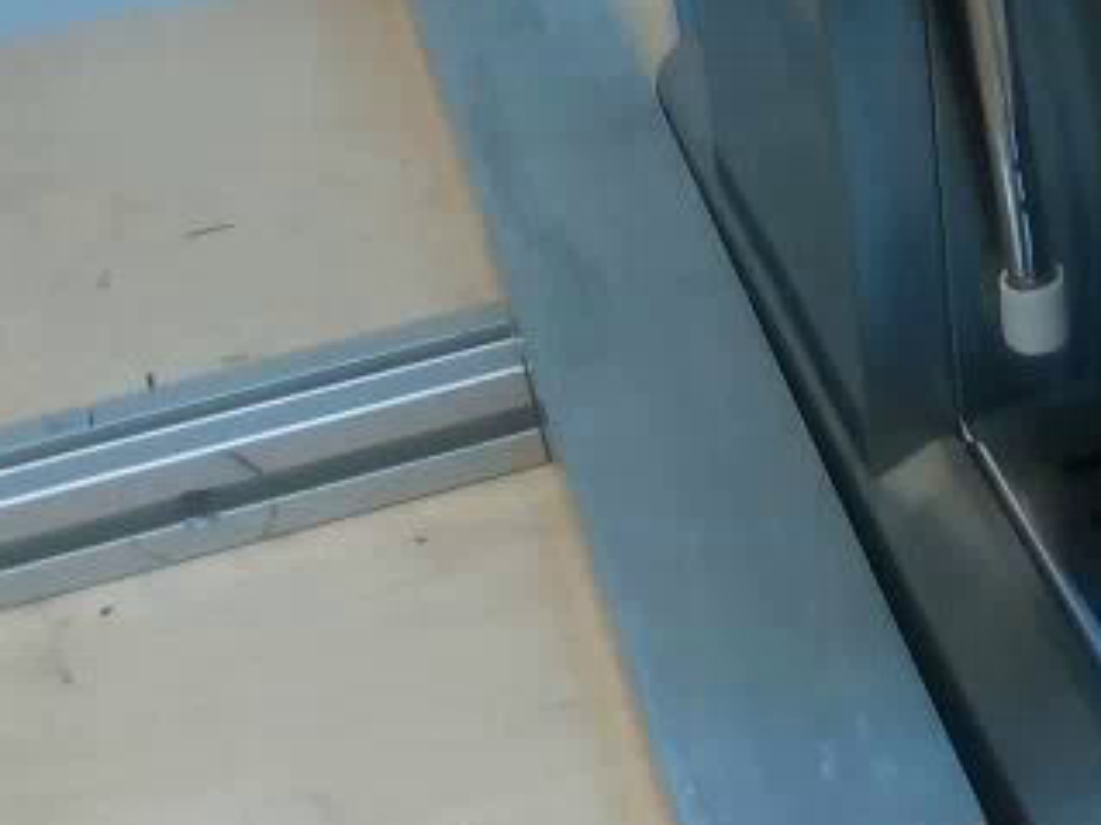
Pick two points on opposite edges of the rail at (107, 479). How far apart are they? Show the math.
Physical size ≈ 4.0 cm
Opposite edges: (89, 412), (132, 572)
Size in pixels = √((132 − 89)² + (572 − 412)²) = 166 px
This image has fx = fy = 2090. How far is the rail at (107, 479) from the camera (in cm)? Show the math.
Depth = focal length × physical size / size in pixels = 2090 × 4.0 / 166 = 50.4 cm
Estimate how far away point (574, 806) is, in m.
0.438
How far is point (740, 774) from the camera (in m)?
0.370
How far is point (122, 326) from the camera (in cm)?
57.2
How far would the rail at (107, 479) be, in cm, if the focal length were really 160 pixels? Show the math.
Depth = focal length × physical size / size in pixels = 160 × 4.0 / 166 = 3.9 cm
